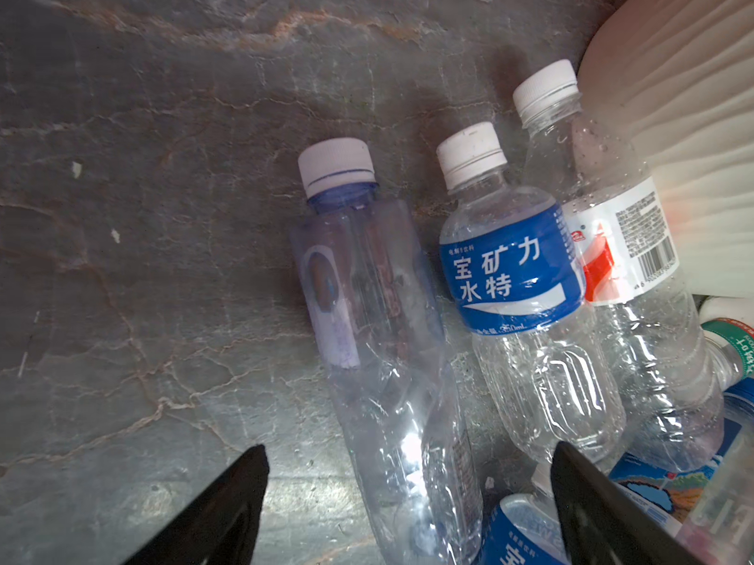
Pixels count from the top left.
**After a horizontal flip of this photo, the blue-labelled bottle seen at [512, 265] would be on which side of the gripper: left or right?**
left

**Nudging the blue-labelled bottle seen at [512, 265] sideways with fingers on its right side in the camera's view: away from the gripper or toward the gripper?**
toward the gripper

**A stop to keep the white-capped bottle seen at [584, 165] from being shoved away by the gripper should go on which side of the white-capped bottle seen at [584, 165], left or right, in the camera's view?**
right

**Looking from the bottom of the picture upward, is the blue-labelled bottle seen at [512, 265] seen earlier than the white-capped bottle seen at [584, 165]?**
yes

